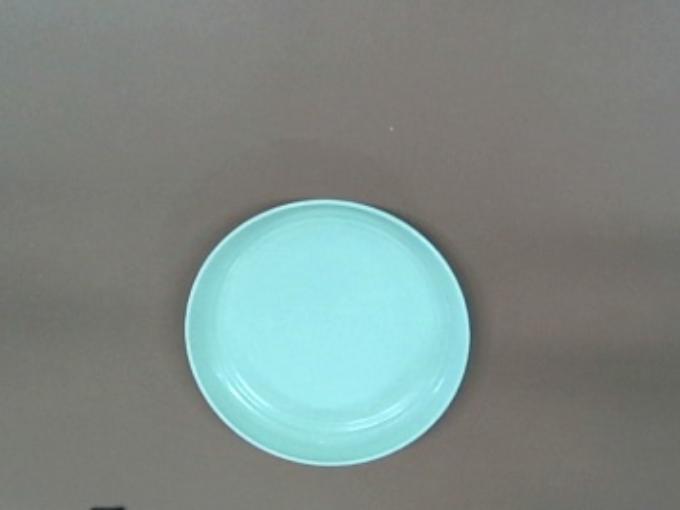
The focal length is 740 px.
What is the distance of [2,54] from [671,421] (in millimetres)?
541

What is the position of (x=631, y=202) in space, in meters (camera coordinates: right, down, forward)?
(0.202, -0.036, 0.495)

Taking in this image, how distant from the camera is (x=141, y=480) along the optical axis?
590 mm

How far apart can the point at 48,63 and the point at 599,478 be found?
19.58 inches

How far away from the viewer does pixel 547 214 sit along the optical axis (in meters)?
0.503

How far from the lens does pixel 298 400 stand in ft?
1.815

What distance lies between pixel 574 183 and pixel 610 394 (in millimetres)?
163

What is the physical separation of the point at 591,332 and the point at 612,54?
0.195 meters

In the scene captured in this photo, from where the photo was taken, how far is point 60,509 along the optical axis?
60.4 centimetres

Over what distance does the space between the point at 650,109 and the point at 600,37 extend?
0.193 feet

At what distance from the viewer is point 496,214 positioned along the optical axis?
0.507 metres

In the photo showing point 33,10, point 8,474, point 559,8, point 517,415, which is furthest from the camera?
point 8,474

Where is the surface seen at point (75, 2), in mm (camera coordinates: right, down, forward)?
(-172, -165, 497)

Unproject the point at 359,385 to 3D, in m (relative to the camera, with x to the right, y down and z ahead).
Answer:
(0.015, 0.097, 0.546)

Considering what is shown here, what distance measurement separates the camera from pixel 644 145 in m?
0.484

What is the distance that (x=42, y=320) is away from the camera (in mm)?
561

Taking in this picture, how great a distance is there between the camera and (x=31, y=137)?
0.524m

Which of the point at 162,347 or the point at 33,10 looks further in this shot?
the point at 162,347

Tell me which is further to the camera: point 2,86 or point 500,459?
point 500,459

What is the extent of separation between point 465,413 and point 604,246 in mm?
161

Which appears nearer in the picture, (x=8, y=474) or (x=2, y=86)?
(x=2, y=86)

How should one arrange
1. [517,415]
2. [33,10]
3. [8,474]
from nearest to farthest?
[33,10] < [517,415] < [8,474]

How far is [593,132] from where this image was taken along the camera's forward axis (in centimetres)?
48.5
